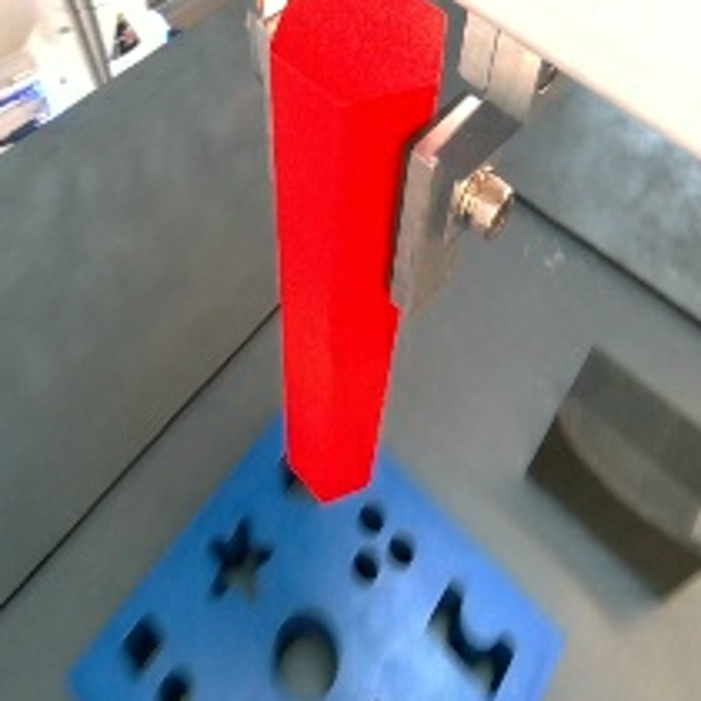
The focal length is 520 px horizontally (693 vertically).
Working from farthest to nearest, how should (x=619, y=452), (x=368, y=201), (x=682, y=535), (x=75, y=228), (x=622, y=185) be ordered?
(x=622, y=185) → (x=619, y=452) → (x=75, y=228) → (x=682, y=535) → (x=368, y=201)

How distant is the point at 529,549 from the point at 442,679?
0.426ft

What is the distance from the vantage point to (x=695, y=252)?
1.739 feet

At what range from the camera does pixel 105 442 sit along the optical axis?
1.379ft

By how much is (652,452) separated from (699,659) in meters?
0.120

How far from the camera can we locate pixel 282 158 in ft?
0.436

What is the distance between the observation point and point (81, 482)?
41.0 centimetres

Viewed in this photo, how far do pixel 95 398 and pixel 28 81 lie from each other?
34.0 cm

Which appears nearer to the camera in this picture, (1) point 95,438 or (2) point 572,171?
(1) point 95,438

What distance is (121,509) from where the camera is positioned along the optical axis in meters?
0.422

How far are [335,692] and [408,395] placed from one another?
0.698ft

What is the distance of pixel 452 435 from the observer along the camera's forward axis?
469 mm

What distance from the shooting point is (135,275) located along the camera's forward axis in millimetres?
429

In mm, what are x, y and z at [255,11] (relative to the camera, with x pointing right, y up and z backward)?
(-22, 60, -120)

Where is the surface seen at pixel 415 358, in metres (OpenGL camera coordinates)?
(0.061, -0.006, -0.504)

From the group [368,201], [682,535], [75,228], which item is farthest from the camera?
[75,228]

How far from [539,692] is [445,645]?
67 mm

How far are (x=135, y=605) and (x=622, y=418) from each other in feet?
1.340

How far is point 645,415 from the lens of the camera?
1.508ft

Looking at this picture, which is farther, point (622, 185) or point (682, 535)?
point (622, 185)

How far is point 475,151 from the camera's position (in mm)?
112

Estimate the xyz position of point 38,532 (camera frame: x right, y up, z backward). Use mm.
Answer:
(-241, -105, -391)

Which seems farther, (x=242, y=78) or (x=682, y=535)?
(x=242, y=78)
